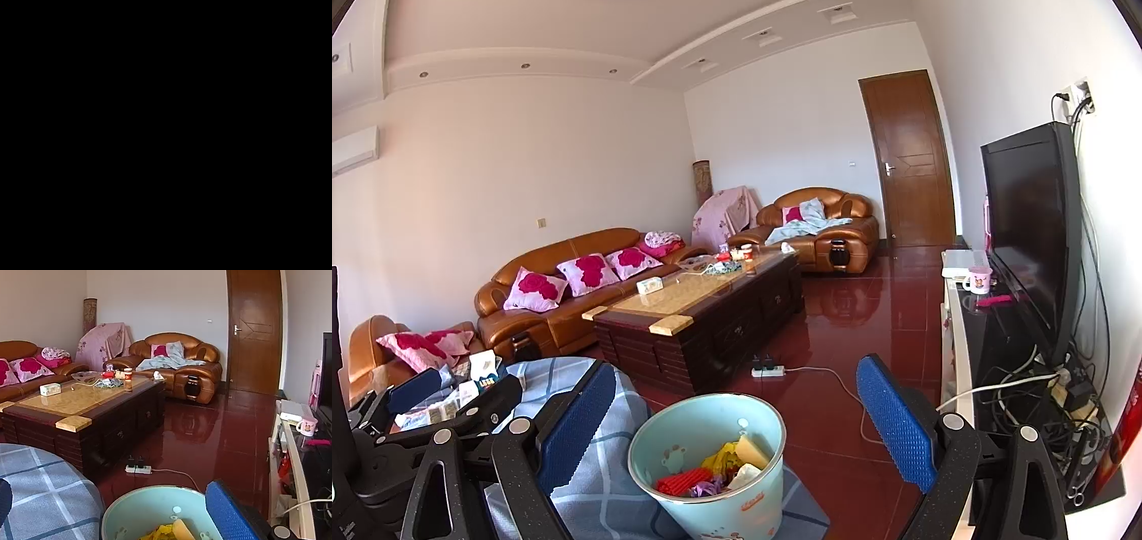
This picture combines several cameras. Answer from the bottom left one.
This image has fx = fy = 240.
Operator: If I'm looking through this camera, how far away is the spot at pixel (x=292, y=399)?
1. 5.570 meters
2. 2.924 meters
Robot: 2. 2.924 meters
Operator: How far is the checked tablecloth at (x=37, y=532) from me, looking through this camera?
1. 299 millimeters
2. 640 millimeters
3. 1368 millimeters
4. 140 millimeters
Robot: 1. 299 millimeters
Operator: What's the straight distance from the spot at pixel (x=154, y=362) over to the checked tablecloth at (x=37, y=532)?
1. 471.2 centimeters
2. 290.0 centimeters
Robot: 2. 290.0 centimeters
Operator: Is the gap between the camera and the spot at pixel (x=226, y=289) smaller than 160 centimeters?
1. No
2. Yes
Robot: 1. No
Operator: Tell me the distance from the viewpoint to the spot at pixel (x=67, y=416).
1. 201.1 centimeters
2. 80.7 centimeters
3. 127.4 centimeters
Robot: 3. 127.4 centimeters
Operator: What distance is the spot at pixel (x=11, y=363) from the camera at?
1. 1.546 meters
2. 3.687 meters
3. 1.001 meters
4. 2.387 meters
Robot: 4. 2.387 meters
